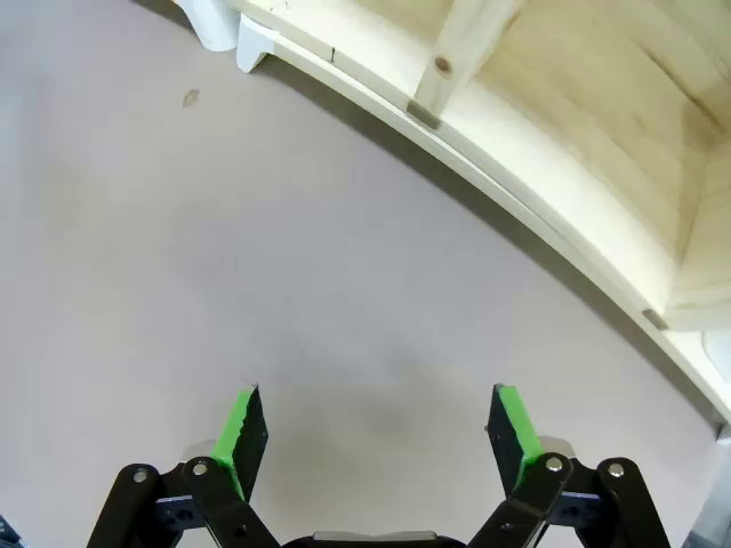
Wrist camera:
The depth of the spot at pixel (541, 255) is 11 inches.
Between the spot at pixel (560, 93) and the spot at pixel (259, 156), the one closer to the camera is the spot at pixel (560, 93).
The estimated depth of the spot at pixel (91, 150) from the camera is 10 inches.
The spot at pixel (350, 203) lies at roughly 10 inches from the camera.
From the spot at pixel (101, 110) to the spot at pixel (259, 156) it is 6 inches.
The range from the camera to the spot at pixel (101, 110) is 10 inches.
